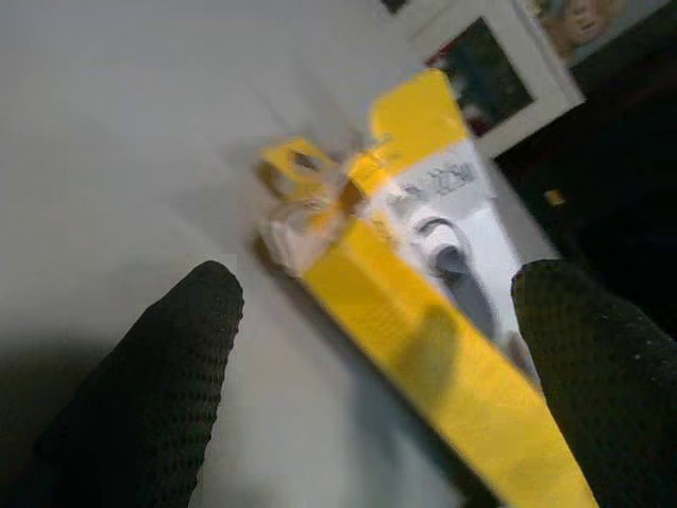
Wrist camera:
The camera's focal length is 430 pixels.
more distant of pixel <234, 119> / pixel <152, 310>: Pixel <234, 119>
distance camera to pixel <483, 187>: 189 mm
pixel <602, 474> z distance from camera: 66 mm
